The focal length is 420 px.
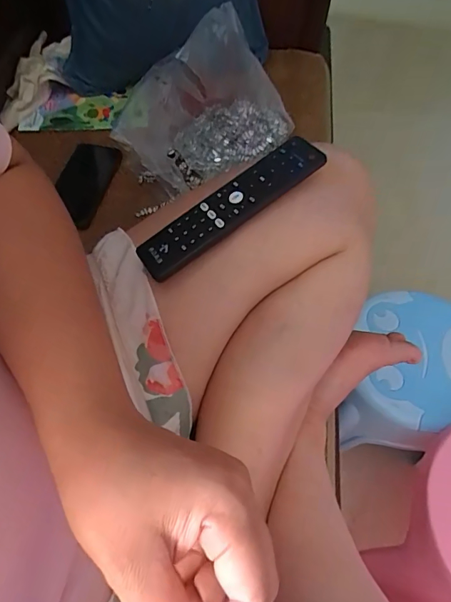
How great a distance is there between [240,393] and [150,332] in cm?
9.4

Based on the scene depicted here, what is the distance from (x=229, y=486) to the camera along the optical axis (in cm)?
16.9

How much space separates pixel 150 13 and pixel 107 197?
0.993 ft

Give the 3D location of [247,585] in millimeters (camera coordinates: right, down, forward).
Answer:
(9, 111, 160)

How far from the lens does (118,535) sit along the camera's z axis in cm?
15.7

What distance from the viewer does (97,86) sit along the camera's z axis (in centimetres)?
76.3

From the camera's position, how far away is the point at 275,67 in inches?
33.42

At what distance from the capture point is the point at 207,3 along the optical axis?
73.6 cm

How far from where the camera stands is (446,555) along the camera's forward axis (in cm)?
57.9

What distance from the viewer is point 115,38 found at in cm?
70.2

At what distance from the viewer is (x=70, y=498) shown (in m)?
0.172

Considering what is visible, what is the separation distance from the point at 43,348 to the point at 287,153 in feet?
0.820

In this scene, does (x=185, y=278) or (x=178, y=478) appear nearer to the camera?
(x=178, y=478)

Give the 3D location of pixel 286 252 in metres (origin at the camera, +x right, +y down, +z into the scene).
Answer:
(0.050, -0.040, 0.353)

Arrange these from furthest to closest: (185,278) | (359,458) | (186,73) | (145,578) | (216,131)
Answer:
1. (359,458)
2. (216,131)
3. (186,73)
4. (185,278)
5. (145,578)

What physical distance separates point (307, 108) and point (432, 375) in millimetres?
577

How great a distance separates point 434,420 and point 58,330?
666 millimetres

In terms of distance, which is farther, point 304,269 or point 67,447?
point 304,269

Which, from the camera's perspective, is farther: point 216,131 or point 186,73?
point 216,131

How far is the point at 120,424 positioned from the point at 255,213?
20.8 cm

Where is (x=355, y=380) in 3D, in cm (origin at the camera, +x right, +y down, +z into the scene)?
(14.6, 9.0, 47.9)

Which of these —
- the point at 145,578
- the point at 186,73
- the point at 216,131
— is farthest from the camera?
the point at 216,131

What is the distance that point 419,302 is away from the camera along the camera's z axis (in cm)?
77.1
